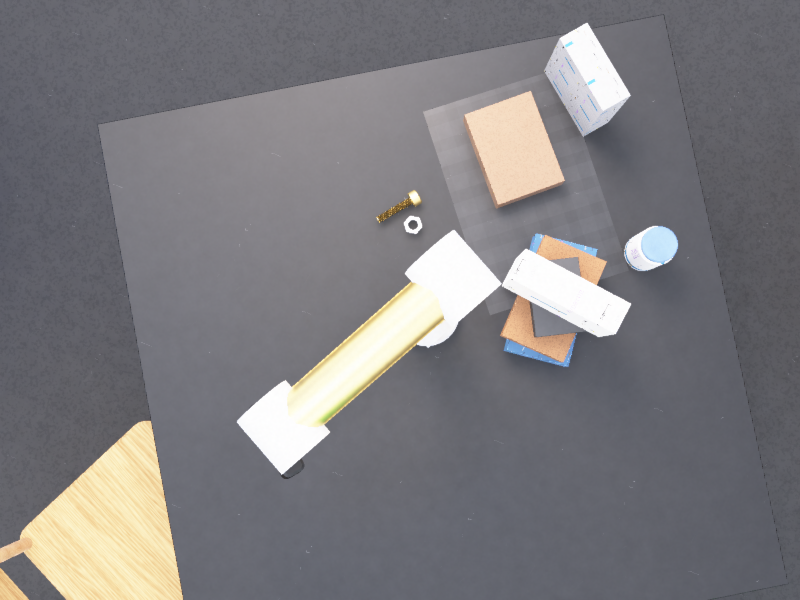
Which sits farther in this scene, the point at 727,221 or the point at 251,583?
the point at 727,221

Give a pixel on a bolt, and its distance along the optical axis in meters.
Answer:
(401, 206), 2.126 meters

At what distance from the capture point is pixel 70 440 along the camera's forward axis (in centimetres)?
293.4

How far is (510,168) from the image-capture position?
6.894 ft

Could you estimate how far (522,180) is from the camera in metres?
2.100

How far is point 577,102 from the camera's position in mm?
2064

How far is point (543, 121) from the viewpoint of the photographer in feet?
7.078

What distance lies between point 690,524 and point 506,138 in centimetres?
83.5

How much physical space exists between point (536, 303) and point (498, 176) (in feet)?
0.910

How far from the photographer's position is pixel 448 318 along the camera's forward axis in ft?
5.104

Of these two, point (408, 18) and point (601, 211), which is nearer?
point (601, 211)

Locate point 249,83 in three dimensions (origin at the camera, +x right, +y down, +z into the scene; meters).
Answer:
(-0.419, -0.602, 3.000)

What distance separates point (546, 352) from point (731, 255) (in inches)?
45.67

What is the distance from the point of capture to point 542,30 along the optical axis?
3.011m

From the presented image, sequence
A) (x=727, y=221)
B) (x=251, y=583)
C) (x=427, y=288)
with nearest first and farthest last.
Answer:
(x=427, y=288)
(x=251, y=583)
(x=727, y=221)

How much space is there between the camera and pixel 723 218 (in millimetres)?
2976

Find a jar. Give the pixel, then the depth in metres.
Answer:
(651, 248), 1.991 metres

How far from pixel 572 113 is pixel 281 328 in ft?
2.350

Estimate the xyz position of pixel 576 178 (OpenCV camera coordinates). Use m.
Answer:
(0.352, -0.242, 2.150)
